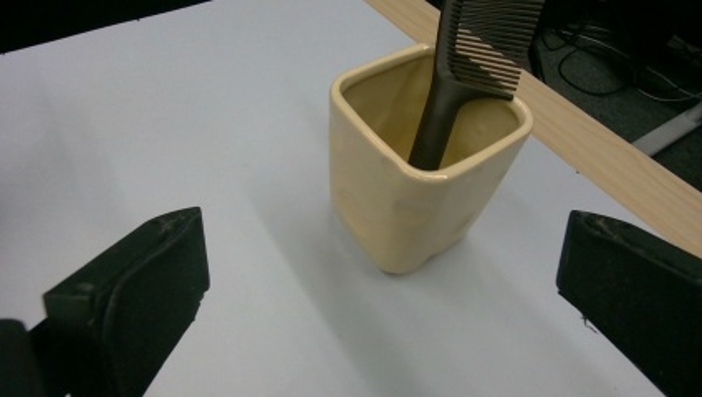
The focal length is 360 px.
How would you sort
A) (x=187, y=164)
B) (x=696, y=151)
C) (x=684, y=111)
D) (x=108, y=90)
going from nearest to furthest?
(x=187, y=164) → (x=108, y=90) → (x=696, y=151) → (x=684, y=111)

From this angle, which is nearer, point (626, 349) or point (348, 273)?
point (626, 349)

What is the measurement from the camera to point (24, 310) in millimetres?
220

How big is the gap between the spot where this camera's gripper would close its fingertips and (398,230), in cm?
7.4

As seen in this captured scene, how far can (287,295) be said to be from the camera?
23.1 centimetres

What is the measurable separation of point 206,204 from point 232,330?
0.319 feet

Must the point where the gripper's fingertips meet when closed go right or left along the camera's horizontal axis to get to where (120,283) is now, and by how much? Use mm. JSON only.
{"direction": "left", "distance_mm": 45}

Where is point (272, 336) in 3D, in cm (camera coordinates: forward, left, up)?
(21.6, 4.7, -8.4)

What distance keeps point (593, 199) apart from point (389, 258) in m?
0.184

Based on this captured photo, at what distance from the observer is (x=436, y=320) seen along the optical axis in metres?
0.224

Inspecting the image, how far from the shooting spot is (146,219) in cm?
25.9

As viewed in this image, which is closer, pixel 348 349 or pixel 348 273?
pixel 348 349

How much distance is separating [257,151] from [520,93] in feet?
0.919

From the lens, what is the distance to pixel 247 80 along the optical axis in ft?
1.143

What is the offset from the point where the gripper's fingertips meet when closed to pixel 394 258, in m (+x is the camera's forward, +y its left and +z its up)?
(0.099, -0.017, -0.029)

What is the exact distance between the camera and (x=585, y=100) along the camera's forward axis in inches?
53.18

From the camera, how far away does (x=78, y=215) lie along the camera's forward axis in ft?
0.849

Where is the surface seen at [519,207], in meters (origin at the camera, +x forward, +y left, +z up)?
(0.274, -0.129, -0.007)

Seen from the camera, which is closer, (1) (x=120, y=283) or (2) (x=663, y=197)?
(1) (x=120, y=283)

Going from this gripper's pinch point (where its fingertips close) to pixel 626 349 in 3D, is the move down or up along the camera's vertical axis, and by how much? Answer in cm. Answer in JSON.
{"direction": "down", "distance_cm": 2.4}

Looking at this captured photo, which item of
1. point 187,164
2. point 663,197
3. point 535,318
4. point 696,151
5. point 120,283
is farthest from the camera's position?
point 696,151

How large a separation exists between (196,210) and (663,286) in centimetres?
9.5

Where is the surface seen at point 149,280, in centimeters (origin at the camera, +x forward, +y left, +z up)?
(6.4, 3.6, -1.5)

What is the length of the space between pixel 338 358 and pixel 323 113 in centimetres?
20.7

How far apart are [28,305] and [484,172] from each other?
10.99 inches

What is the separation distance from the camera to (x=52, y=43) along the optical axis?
0.370m

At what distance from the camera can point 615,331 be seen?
0.246 ft
